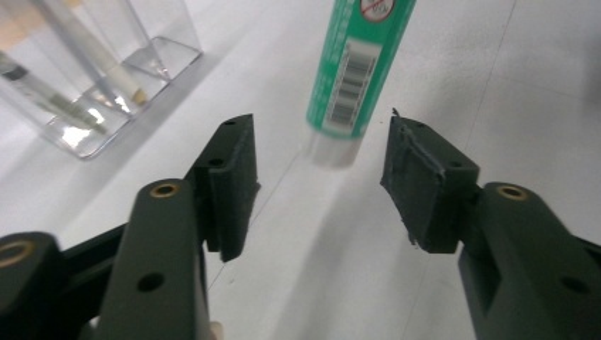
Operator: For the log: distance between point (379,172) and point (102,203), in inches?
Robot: 6.7 inches
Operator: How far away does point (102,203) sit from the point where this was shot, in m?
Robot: 0.187 meters
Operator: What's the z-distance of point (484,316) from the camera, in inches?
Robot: 2.7 inches
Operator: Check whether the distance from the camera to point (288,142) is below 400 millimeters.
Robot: yes
